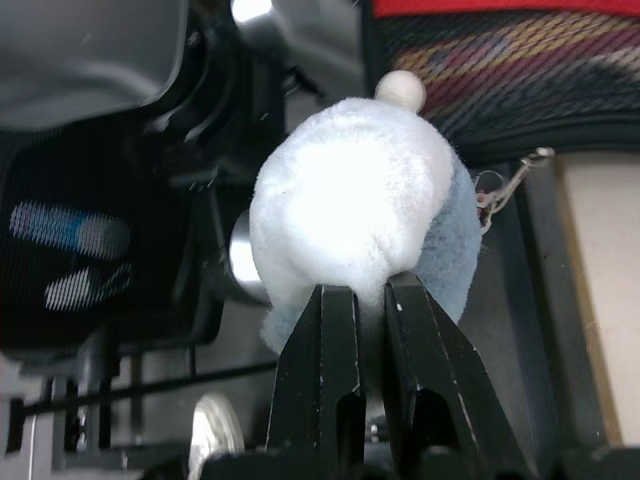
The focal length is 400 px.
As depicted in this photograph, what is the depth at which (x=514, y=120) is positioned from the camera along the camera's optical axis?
0.168m

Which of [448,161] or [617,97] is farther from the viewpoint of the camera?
[617,97]

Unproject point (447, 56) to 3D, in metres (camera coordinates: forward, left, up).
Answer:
(0.181, -0.061, 0.085)

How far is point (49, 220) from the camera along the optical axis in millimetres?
525

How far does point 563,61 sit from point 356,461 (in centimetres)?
18.1

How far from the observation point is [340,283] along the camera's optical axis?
83mm

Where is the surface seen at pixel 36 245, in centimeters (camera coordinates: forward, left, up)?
(51.3, 36.6, -0.8)

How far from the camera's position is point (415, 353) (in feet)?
0.215

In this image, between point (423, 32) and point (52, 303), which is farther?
point (52, 303)

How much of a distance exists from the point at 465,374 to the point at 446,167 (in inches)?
2.13

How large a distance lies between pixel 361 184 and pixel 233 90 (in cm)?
18.6

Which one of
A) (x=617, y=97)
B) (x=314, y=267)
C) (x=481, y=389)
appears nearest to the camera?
(x=481, y=389)

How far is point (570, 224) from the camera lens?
180 mm

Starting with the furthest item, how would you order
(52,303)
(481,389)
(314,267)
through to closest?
(52,303) → (314,267) → (481,389)

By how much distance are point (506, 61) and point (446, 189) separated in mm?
112

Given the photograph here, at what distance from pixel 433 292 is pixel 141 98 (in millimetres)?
154

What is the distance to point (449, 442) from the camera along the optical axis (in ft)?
0.190

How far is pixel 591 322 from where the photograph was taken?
0.171 metres

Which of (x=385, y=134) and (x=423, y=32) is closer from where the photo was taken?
(x=385, y=134)

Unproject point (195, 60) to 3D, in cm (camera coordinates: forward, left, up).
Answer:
(20.8, 6.4, 9.5)

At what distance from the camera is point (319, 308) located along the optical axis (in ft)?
0.250

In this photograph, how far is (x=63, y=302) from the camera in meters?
0.523
